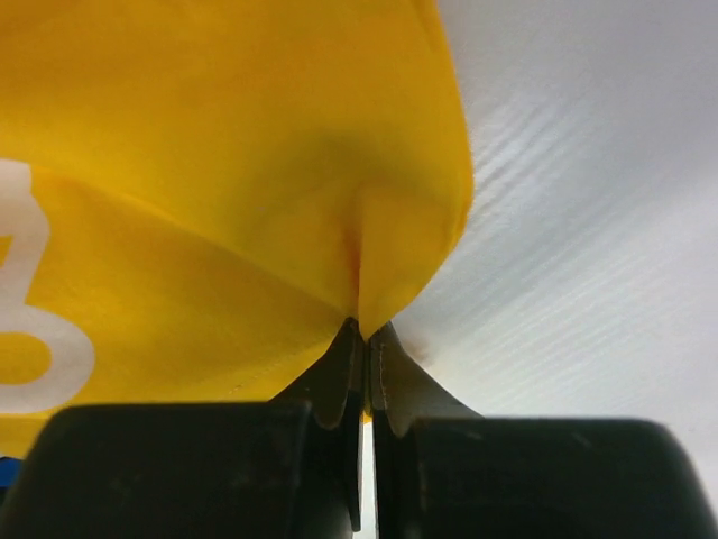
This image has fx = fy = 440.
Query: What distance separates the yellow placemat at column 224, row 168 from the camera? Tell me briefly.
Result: In camera coordinates, the yellow placemat at column 224, row 168 has a depth of 11.1 centimetres.
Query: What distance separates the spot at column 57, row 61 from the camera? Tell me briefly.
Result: In camera coordinates, the spot at column 57, row 61 has a depth of 9.6 centimetres.
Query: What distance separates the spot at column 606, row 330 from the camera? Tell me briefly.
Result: In camera coordinates, the spot at column 606, row 330 has a depth of 14.8 centimetres.
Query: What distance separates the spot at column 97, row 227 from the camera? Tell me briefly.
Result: In camera coordinates, the spot at column 97, row 227 has a depth of 12.3 centimetres.
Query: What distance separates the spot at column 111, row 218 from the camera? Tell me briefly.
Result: In camera coordinates, the spot at column 111, row 218 has a depth of 12.2 centimetres.
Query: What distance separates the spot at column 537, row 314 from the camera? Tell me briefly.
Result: In camera coordinates, the spot at column 537, row 314 has a depth of 14.4 centimetres.
